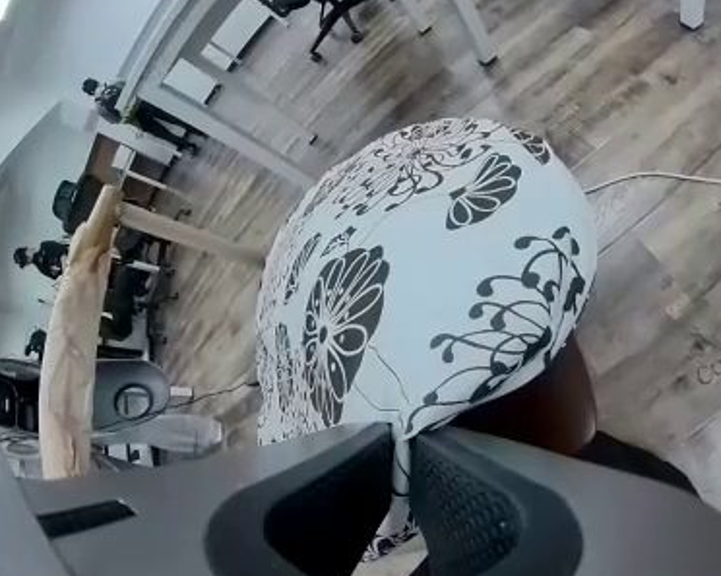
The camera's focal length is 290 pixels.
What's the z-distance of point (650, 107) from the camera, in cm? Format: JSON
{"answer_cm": 43.8}
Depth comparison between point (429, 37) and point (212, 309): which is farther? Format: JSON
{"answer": "point (212, 309)"}
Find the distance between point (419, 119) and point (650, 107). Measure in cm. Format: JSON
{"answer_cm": 71.0}
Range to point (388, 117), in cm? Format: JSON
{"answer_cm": 104.0}
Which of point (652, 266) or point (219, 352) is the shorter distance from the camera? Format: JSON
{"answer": "point (652, 266)"}
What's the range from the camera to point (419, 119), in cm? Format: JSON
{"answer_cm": 92.8}
